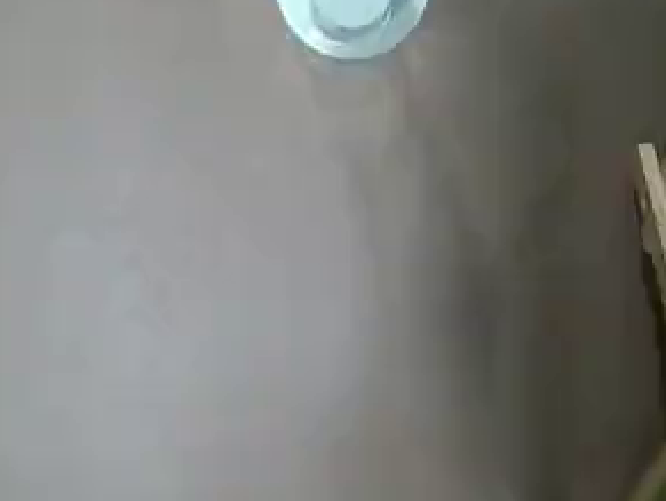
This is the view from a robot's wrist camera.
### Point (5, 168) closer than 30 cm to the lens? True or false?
false

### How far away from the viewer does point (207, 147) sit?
57.8 cm

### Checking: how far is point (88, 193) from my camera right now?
58.0 cm

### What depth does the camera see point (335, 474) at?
61.8 cm

